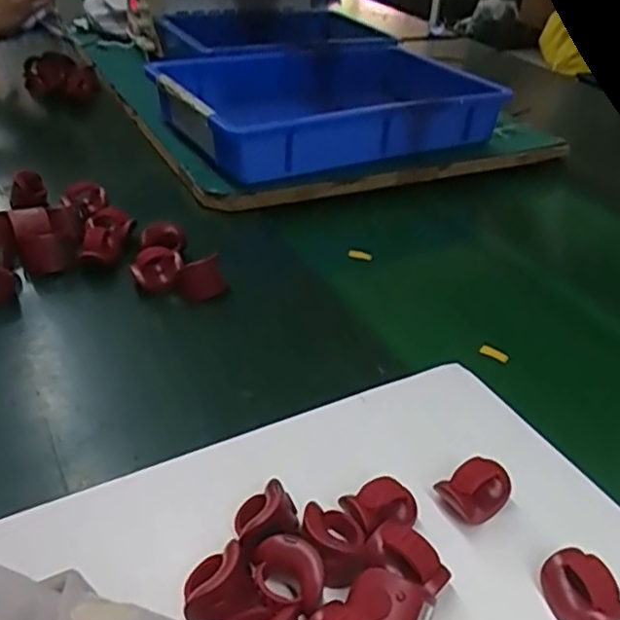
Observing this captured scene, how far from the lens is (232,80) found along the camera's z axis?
2.782 feet

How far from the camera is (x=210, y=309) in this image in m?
0.522

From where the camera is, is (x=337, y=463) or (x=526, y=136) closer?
(x=337, y=463)

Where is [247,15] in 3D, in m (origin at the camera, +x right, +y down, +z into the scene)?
(-0.099, -0.473, 1.092)

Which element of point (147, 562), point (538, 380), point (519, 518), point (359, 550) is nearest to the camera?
point (359, 550)

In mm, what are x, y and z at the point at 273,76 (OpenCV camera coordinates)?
(-47, -305, 886)

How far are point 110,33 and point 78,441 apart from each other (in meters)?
0.822

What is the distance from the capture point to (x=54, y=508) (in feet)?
1.206

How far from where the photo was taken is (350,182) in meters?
0.707

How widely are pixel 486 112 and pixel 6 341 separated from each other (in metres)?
0.562

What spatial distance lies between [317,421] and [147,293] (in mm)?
191

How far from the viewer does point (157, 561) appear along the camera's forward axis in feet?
1.367

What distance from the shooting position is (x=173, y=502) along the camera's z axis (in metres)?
0.406

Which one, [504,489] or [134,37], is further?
[134,37]

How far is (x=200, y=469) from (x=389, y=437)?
5.38 inches

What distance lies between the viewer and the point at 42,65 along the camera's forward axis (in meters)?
0.925

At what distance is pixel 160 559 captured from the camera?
417mm

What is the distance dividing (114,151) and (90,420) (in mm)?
703

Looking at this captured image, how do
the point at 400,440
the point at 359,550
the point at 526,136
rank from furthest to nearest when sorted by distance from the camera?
the point at 526,136, the point at 400,440, the point at 359,550

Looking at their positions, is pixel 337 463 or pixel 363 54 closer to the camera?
pixel 337 463

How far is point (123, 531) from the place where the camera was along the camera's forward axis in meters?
0.399

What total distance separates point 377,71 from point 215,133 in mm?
419

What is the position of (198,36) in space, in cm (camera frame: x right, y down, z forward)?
(-16.2, -39.6, 98.7)
